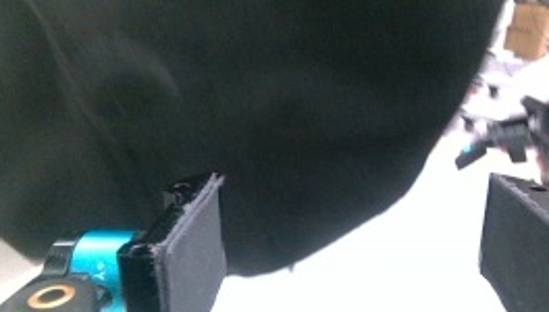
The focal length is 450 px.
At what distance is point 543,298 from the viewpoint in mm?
77

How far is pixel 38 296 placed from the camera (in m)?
0.064

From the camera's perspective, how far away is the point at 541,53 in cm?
320.7

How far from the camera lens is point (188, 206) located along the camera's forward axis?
0.087 metres

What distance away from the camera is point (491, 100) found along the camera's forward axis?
102.07 inches

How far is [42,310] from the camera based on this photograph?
6.1 cm

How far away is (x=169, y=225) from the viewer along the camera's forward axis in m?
0.079

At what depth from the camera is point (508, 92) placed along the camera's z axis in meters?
2.674

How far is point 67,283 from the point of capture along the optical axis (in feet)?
0.218
